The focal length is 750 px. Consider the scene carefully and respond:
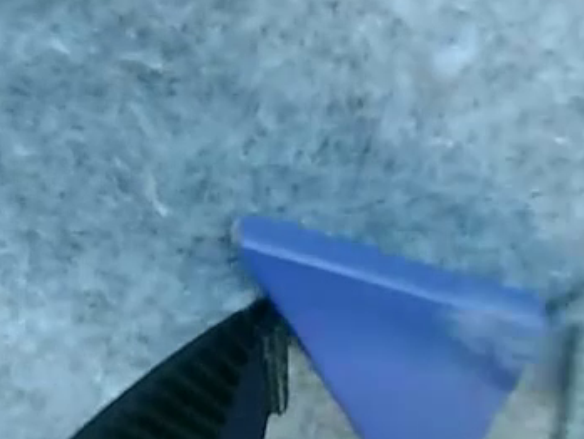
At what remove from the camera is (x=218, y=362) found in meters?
0.11

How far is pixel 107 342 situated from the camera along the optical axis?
0.12m

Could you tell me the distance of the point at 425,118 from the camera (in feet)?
0.34

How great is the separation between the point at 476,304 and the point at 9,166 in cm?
7.0

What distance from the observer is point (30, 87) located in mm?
103

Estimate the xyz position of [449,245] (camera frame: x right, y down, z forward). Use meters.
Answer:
(0.024, 0.004, 0.113)

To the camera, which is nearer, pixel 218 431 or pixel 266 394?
pixel 218 431

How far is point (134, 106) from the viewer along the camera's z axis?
4.09 inches

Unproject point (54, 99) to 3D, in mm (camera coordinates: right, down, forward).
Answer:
(-32, -16, 104)

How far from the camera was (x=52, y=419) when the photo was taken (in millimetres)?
130

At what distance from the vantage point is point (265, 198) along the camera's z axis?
0.11m

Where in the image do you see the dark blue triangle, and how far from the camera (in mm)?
[400, 361], 114 mm

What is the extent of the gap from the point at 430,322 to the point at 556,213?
0.080ft

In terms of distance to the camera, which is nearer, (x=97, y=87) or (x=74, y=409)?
(x=97, y=87)

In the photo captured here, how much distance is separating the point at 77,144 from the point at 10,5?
0.79 inches

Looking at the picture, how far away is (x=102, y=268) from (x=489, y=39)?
2.58 inches

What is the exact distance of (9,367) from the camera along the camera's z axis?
125 millimetres
